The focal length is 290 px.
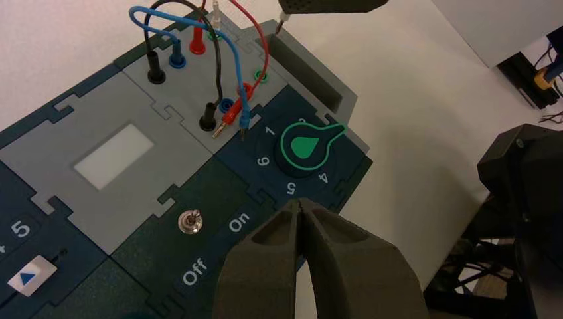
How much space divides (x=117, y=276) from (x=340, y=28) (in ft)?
1.378

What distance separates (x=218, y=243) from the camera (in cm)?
21.1

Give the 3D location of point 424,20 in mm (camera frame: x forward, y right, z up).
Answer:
(498, 251, 244)

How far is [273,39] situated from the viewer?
28.5 cm

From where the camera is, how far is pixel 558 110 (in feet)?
1.741

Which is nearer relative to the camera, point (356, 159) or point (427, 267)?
point (356, 159)

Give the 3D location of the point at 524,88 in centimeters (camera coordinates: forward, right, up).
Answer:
(51.1, 43.8, 12.9)

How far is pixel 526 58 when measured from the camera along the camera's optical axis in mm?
509

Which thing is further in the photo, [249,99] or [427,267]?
[427,267]

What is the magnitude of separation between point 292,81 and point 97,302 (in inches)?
8.96

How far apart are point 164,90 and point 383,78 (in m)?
0.319

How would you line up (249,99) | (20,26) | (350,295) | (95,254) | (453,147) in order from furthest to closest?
(453,147)
(20,26)
(249,99)
(95,254)
(350,295)

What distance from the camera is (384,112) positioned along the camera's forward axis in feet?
1.326

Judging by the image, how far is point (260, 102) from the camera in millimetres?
257

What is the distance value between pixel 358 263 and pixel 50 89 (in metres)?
0.344

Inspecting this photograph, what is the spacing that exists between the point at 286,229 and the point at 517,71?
0.613 metres

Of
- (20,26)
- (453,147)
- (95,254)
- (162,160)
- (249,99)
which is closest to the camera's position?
(95,254)

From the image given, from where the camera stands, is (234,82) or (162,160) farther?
(234,82)

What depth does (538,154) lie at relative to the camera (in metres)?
0.279

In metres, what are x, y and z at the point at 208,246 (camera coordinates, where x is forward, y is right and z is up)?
(0.208, -0.052, -0.062)

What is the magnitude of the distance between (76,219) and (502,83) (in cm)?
64.2

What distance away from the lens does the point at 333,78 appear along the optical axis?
0.297 m

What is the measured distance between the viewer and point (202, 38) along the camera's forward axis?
0.826 feet
